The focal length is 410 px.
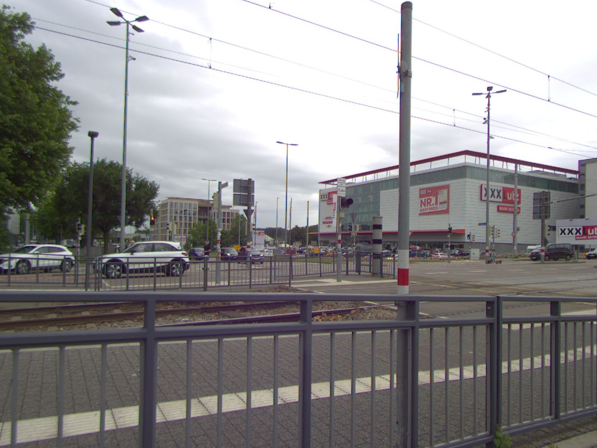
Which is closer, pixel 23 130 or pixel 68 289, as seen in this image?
pixel 68 289

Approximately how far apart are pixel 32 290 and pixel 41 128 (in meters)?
19.4

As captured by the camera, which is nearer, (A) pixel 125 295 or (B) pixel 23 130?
(A) pixel 125 295

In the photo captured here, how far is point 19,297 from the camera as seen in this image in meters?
8.97

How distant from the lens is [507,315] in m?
7.82

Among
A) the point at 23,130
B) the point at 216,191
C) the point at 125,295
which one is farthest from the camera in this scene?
the point at 23,130

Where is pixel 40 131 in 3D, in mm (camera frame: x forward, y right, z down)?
(25793, -16591, -5703)

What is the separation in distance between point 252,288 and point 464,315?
20.3 feet

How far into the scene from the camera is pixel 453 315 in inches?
315

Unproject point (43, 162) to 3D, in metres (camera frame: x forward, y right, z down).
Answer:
(26.36, -16.82, -3.89)

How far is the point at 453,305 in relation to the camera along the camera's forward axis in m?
9.29

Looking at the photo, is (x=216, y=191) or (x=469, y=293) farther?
(x=216, y=191)

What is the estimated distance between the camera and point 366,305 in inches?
362

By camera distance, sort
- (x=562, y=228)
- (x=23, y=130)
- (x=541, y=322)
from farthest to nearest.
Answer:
(x=562, y=228)
(x=23, y=130)
(x=541, y=322)

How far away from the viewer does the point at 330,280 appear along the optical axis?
14.2 meters

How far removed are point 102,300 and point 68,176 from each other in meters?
41.5

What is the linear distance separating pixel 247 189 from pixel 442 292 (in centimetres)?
2026

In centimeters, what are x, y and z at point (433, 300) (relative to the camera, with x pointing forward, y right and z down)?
(990, 324, 179)

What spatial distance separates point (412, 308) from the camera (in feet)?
28.4

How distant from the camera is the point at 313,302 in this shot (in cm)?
987

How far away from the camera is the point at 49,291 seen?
33.6 ft

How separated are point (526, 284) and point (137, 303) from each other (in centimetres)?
1227

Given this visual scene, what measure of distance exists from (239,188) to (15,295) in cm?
2127
